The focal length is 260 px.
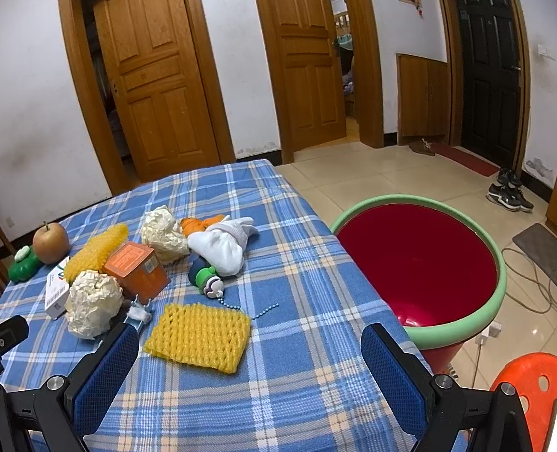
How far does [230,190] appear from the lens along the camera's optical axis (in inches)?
16.72

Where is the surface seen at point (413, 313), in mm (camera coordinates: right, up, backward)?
(270, -164, -453)

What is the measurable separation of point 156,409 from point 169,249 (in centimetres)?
15.4

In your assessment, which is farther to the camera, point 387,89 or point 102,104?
point 387,89

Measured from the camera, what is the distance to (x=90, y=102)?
1.338m

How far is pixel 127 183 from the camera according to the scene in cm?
187.6

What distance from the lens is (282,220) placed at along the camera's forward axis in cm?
34.1

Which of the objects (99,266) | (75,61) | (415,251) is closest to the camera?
(99,266)

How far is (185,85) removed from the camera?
68.09 inches

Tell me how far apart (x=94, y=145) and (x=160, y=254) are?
181.1 centimetres

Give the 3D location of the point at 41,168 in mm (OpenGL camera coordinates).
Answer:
(-1769, 502, -1378)

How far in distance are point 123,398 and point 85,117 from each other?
6.357ft

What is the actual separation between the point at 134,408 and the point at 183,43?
2.136m

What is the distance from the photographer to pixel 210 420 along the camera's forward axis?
0.138 metres

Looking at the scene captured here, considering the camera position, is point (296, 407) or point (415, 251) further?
point (415, 251)

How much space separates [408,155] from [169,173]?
2.082 meters

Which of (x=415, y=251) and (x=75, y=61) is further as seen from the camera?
(x=75, y=61)

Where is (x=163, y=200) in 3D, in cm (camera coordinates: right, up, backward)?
(-20.0, 4.7, -43.2)

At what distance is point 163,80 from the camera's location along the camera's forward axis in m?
1.694

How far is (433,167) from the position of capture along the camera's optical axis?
1.815m

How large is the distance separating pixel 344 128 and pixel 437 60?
4.213 ft

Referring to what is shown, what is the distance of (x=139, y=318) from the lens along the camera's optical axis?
0.206 m

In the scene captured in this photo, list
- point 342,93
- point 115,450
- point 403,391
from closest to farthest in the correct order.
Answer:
point 403,391 → point 115,450 → point 342,93
